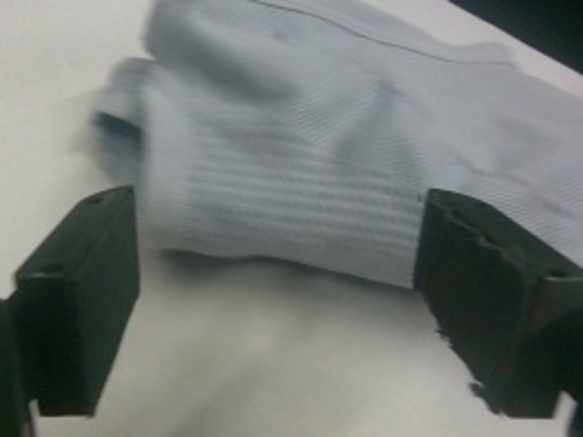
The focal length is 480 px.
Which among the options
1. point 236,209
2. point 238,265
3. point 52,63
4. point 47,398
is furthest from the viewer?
point 52,63

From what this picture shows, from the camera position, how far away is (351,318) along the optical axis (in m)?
0.191

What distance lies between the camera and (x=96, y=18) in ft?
0.866

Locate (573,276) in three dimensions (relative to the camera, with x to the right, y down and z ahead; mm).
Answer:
(40, 8, 74)

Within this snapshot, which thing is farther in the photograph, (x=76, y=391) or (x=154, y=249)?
(x=154, y=249)

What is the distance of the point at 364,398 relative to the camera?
17.2 centimetres

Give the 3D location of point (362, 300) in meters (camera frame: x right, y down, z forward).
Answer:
(0.027, 0.033, 0.197)

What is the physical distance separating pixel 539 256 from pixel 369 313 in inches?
4.69

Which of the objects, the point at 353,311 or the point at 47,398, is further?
the point at 353,311

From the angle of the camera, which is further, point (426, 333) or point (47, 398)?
point (426, 333)

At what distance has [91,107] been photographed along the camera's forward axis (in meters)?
0.220

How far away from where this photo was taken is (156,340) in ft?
0.530

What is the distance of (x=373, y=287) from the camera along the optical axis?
0.665 ft

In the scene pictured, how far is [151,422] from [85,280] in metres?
0.092

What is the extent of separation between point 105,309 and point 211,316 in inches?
3.76

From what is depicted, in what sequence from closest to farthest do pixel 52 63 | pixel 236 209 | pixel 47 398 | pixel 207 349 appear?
pixel 47 398, pixel 236 209, pixel 207 349, pixel 52 63

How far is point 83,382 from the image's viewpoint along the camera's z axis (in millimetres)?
72

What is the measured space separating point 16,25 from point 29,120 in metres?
0.077

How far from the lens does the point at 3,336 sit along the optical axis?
6.0cm

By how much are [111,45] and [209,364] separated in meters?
0.185

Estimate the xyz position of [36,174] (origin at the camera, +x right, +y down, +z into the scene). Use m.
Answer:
(-0.105, -0.018, 0.187)

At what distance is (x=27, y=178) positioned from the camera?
185 millimetres
